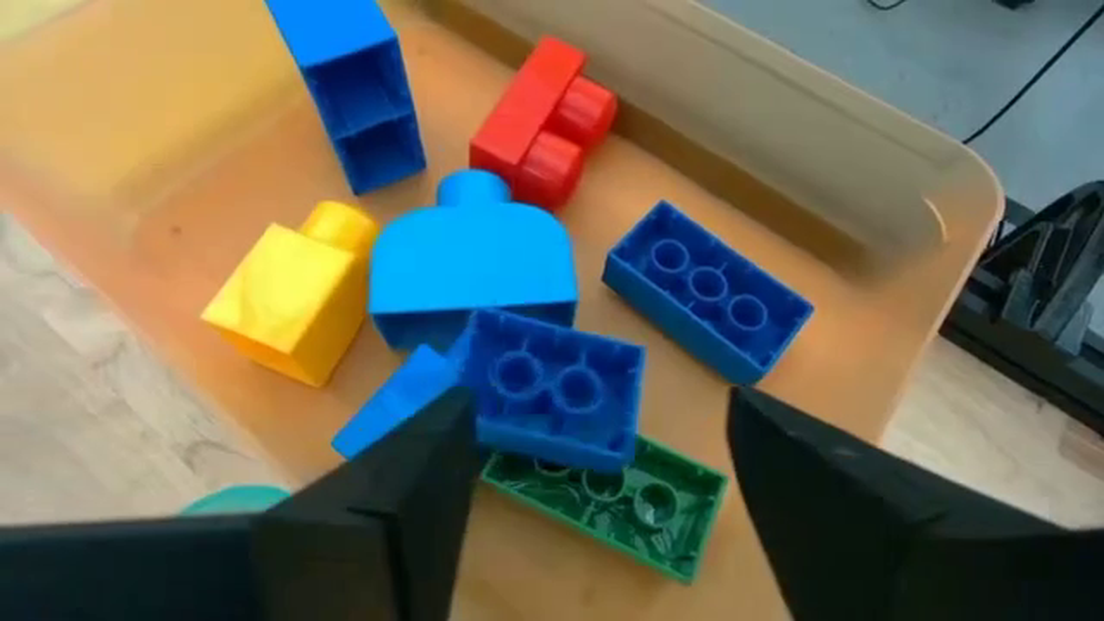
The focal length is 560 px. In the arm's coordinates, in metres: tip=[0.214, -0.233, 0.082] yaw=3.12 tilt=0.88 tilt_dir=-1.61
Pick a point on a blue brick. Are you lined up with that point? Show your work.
Blue brick: at (556, 388)
Where the gripper would land if lowered straight down: (593, 455)
Gap right in the image ≈ -0.009 m
Gap up in the image ≈ 0.015 m
Image right, in the arm's axes = (cos(yaw), sin(yaw)) = (cos(3.12), sin(3.12)) = (-1.000, 0.022)
Image up, in the arm's axes = (-sin(yaw), cos(yaw)) = (-0.022, -1.000)
Move = gap right · image right + gap up · image up = -0.009 · (-1.000, 0.022) + 0.015 · (-0.022, -1.000) = (0.009, -0.015) m
Target = tip + move = (0.214, -0.233) + (0.009, -0.015) = (0.223, -0.248) m
Distance to move = √(0.009² + (-0.015)²) = 0.017 m
Lined up (within 0.02 m)? 0.017 < 0.02, so yes
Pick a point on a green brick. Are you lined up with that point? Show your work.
Green brick: at (602, 492)
Where the gripper would land if lowered straight down: (593, 455)
Gap right in the image ≈ 0.005 m
Gap up in the image ≈ -0.003 m
Image right, in the arm's axes = (cos(yaw), sin(yaw)) = (cos(3.12), sin(3.12)) = (-1.000, 0.022)
Image up, in the arm's axes = (-sin(yaw), cos(yaw)) = (-0.022, -1.000)
Move = gap right · image right + gap up · image up = 0.005 · (-1.000, 0.022) + (-0.003) · (-0.022, -1.000) = (-0.005, 0.003) m
Target = tip + move = (0.214, -0.233) + (-0.005, 0.003) = (0.209, -0.230) m
Distance to move = √((-0.005)² + 0.003²) = 0.006 m
Lined up (within 0.02 m)? 0.006 < 0.02, so yes
